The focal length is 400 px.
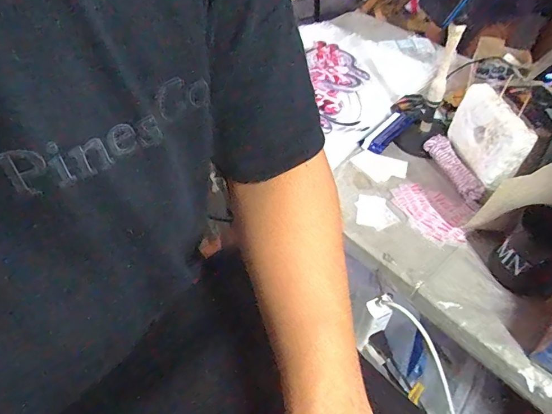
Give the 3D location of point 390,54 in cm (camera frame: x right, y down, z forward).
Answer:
(27.5, -36.8, 95.4)

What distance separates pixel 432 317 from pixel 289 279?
0.344m

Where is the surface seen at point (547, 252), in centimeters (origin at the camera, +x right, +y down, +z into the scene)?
(32.7, 5.5, 47.8)

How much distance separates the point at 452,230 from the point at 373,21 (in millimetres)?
659

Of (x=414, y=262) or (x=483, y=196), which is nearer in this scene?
(x=414, y=262)

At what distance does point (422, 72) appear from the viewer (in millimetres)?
890

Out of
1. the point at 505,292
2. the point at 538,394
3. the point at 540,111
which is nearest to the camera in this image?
the point at 538,394

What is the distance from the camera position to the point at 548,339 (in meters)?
0.439

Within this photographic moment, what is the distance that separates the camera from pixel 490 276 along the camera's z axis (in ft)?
1.796

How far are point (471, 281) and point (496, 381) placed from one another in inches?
6.91

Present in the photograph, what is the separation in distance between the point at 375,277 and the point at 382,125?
0.312 meters

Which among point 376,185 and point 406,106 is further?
point 406,106

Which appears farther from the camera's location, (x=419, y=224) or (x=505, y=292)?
(x=419, y=224)

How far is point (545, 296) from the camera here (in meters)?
0.496

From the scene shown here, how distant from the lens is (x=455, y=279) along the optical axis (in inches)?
21.41

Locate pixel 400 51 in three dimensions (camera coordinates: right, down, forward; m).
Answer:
(0.300, -0.373, 0.955)

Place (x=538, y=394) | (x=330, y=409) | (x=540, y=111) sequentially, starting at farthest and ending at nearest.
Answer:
(x=540, y=111) → (x=538, y=394) → (x=330, y=409)

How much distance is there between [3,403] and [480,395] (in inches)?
24.96

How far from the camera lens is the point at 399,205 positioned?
63.5 cm

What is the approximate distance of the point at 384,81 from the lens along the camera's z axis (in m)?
0.863

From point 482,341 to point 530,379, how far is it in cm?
6.0

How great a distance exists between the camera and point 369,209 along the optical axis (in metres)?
0.628

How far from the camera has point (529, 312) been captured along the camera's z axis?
1.657 ft
